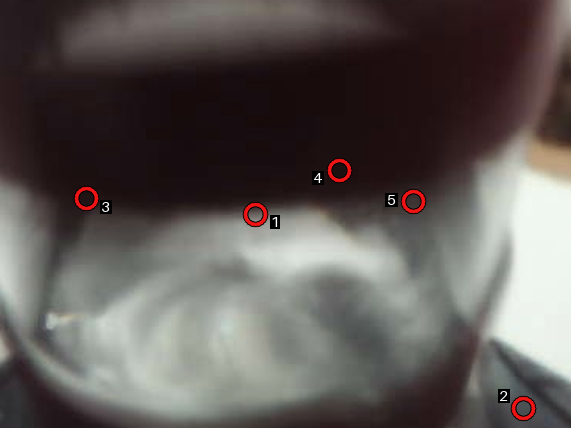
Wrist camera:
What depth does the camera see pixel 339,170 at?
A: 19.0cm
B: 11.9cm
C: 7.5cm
A
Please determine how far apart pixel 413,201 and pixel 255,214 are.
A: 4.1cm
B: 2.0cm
A
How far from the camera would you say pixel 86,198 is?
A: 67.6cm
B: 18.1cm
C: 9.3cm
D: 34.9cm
B
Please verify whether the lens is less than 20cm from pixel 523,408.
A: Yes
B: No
A
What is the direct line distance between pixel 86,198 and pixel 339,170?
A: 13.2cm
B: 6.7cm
B
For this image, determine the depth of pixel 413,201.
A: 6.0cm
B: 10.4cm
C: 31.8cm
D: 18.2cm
D
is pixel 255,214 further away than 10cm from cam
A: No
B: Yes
B
